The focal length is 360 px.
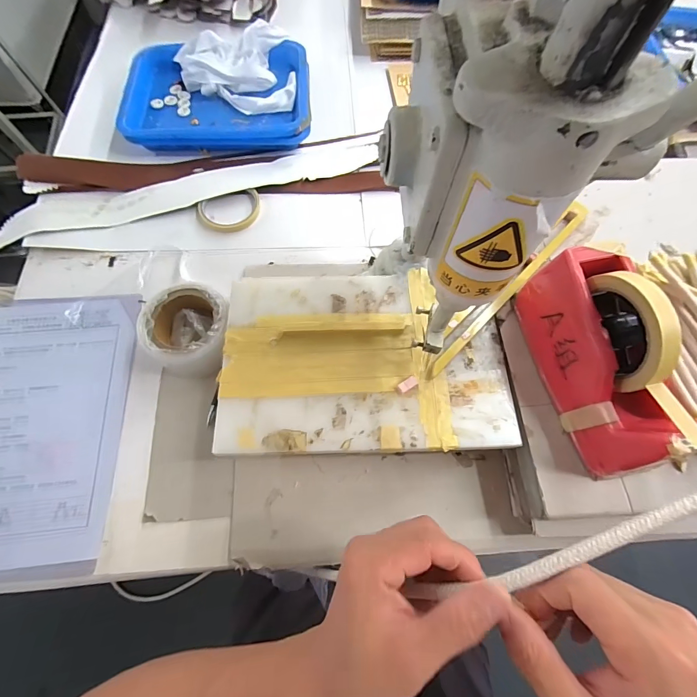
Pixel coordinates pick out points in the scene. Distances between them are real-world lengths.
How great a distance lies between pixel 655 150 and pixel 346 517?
385 millimetres

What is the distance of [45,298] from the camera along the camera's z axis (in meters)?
0.460

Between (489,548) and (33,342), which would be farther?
(33,342)

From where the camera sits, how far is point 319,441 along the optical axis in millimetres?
353

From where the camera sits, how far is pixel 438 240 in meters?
0.228

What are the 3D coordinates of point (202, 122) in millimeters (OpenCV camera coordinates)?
(-229, -353, 569)

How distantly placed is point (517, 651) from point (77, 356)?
0.509 metres

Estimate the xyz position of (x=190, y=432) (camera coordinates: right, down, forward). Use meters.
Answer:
(-0.178, 0.094, 0.408)

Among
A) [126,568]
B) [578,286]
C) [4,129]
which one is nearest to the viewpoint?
[578,286]

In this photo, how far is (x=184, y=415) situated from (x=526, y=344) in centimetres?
38.9

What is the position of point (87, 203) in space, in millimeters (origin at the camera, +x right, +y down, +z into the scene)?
(-364, -202, 508)

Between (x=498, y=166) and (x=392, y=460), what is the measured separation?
1.057 feet

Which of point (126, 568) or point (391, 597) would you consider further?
point (126, 568)

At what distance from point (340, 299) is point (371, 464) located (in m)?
0.189

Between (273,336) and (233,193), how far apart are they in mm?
277

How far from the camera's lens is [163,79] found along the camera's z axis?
1.958 feet

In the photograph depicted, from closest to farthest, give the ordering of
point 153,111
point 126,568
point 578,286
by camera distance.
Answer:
point 578,286 < point 126,568 < point 153,111

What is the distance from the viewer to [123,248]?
1.645 ft

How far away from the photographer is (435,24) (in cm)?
19.3

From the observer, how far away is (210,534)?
373 mm

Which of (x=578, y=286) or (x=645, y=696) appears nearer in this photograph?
(x=645, y=696)

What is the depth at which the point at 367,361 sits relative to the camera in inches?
15.15

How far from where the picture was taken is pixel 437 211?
206mm
